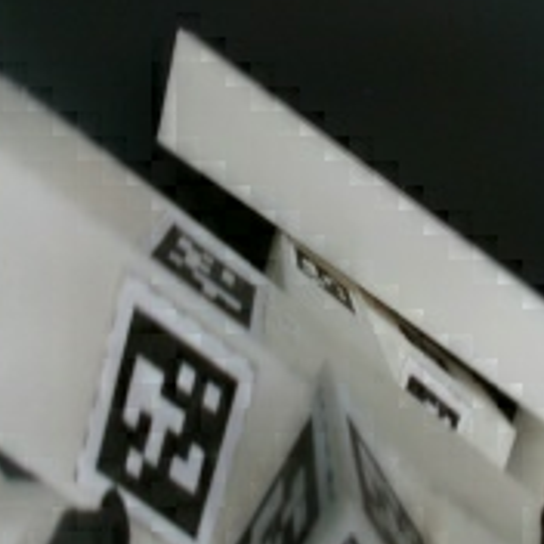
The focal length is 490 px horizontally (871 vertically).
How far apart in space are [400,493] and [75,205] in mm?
64

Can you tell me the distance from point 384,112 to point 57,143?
0.119 metres

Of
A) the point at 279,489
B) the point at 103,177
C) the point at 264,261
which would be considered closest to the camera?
the point at 279,489

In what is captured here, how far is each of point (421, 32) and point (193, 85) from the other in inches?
3.37

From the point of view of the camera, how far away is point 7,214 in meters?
0.084

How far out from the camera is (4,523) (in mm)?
105

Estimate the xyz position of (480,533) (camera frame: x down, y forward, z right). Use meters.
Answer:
(0.028, 0.090, 0.040)

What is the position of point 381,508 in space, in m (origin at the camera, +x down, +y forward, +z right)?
(0.020, 0.071, 0.016)

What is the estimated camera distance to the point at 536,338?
164mm

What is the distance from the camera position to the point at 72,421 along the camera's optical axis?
0.089 metres

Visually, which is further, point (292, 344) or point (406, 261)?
point (406, 261)

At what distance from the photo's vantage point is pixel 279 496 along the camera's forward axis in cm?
8.0

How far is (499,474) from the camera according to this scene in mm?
116

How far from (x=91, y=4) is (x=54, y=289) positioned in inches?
4.28

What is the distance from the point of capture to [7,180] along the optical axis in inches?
3.30

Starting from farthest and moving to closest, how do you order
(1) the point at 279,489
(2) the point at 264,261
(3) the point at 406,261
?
(2) the point at 264,261 → (3) the point at 406,261 → (1) the point at 279,489

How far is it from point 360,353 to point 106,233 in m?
0.062

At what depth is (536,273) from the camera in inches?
7.50

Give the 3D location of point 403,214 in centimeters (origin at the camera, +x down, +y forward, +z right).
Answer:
(-1.1, 15.8, 4.3)

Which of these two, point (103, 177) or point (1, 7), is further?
point (1, 7)

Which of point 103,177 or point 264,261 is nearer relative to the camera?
point 103,177

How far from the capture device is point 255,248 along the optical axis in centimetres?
18.7

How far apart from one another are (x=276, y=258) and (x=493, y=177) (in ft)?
0.304
